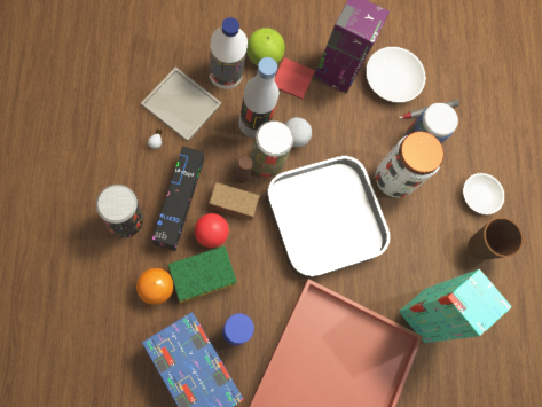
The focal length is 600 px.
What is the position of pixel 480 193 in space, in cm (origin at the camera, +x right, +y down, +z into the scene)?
(41.1, -2.0, 118.7)

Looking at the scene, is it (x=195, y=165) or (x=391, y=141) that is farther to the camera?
(x=391, y=141)

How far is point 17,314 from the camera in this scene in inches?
40.36

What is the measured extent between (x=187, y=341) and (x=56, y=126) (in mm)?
476

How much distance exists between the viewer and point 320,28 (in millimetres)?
1247

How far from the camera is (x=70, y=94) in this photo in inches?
44.99

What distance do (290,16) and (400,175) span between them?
16.83 inches

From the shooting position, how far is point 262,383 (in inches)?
40.24

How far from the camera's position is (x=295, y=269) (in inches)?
42.60

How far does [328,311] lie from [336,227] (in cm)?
15.7

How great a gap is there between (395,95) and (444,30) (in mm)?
199

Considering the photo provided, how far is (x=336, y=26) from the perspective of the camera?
103.2cm

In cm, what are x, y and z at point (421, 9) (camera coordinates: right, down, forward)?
(32.0, -41.4, 128.9)

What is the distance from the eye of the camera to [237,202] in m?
1.09

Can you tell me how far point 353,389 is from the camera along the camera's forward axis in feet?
3.47

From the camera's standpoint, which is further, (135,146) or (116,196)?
(135,146)
